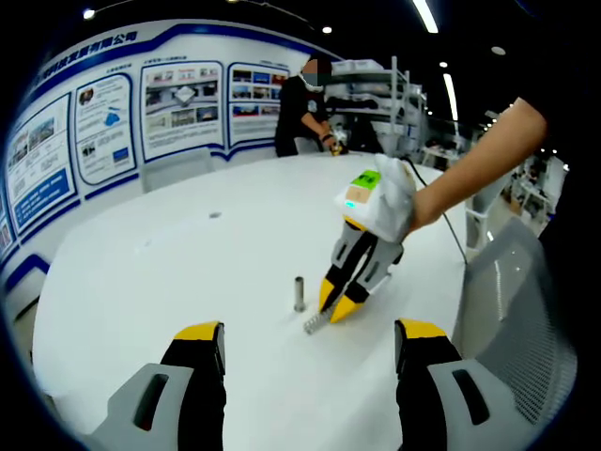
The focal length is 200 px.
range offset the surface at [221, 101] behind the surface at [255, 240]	135.4 centimeters
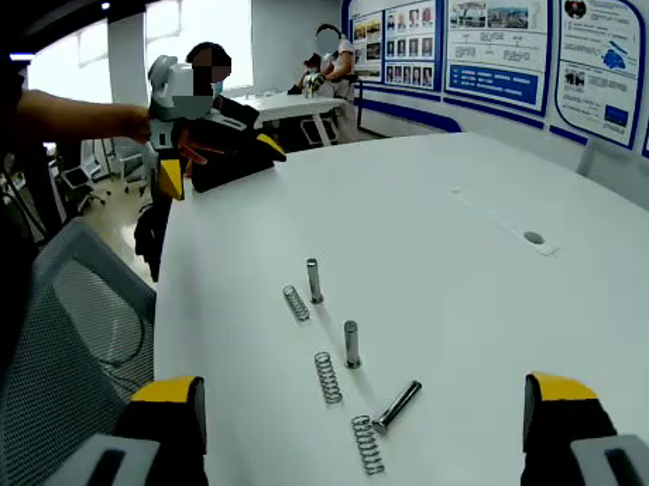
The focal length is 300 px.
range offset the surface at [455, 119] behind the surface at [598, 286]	225.8 centimeters
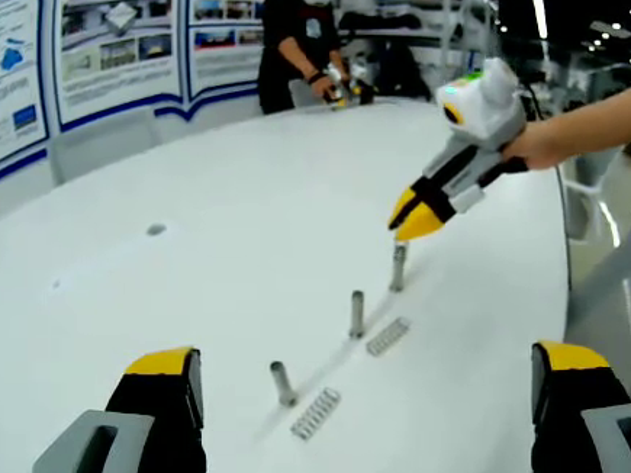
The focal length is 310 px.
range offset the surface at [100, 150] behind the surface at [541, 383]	75.3 centimeters
